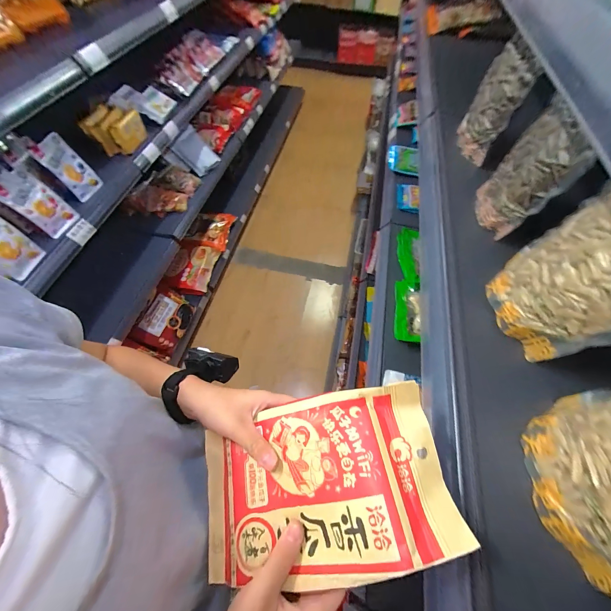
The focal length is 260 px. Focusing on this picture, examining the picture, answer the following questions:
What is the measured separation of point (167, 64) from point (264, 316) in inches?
49.54

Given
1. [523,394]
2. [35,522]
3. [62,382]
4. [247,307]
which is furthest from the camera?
[247,307]

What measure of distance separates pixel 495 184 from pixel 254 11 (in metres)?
2.02

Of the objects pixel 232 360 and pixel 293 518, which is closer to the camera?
pixel 293 518

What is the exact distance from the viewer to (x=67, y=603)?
0.466 feet

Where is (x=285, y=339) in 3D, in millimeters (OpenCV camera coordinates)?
(-119, 203, 1551)

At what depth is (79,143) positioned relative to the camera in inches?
36.07

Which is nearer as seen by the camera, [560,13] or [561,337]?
[561,337]

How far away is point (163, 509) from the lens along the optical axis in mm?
216

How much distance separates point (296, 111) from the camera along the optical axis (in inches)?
87.96

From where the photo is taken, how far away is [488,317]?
0.33m

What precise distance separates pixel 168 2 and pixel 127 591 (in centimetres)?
143.1

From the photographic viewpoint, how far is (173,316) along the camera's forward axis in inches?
50.84

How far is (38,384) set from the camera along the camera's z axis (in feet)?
0.61

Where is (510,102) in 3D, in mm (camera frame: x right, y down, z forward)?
(318, -315, 406)

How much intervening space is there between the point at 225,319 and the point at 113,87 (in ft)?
3.71

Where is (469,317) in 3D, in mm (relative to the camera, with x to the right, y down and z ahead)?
(219, 16, 348)

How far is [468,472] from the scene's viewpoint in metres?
0.25

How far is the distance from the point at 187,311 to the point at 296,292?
66.2 cm

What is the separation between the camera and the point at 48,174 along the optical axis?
0.72 metres

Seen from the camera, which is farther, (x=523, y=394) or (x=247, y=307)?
(x=247, y=307)

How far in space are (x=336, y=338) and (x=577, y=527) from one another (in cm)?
125.5

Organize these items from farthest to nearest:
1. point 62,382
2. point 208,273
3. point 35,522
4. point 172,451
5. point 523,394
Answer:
point 208,273 > point 523,394 > point 172,451 > point 62,382 > point 35,522
